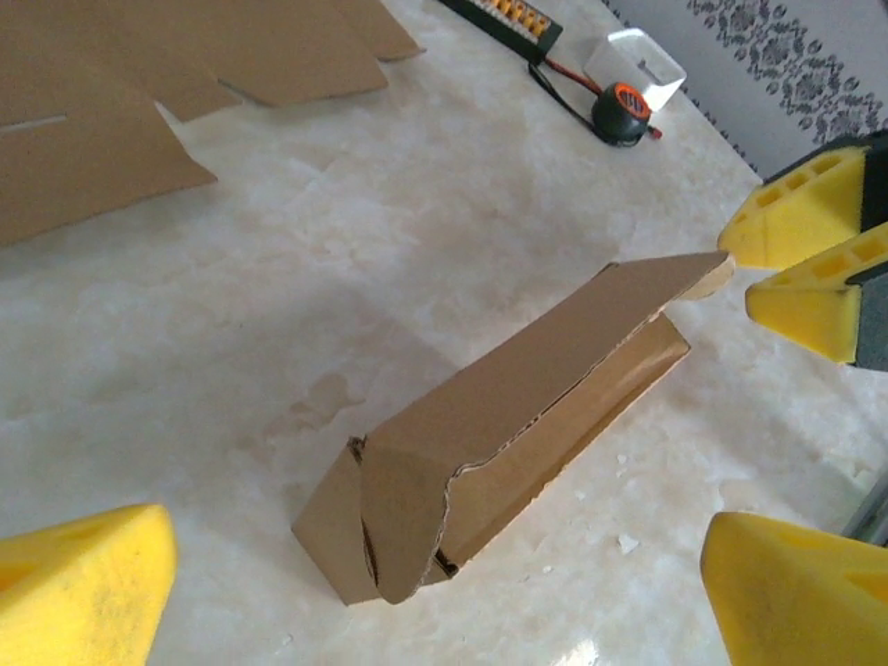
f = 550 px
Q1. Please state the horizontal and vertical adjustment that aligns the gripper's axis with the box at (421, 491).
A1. Go 0.2 in left and 1.0 in down.

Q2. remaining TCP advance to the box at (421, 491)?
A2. Around 1.6 in forward.

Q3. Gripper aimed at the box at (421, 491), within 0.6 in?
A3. Nope.

